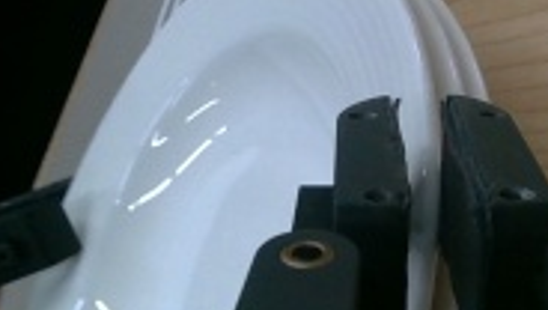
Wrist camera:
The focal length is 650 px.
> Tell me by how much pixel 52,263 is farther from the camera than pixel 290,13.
Along the depth axis, pixel 52,263 lies beyond pixel 290,13 by 66 mm.
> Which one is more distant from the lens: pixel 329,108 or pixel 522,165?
Of pixel 329,108 and pixel 522,165, the one farther from the camera is pixel 329,108.
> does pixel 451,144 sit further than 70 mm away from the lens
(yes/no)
yes
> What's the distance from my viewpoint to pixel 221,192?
Pixel 221,192 has a depth from the camera of 236 mm.
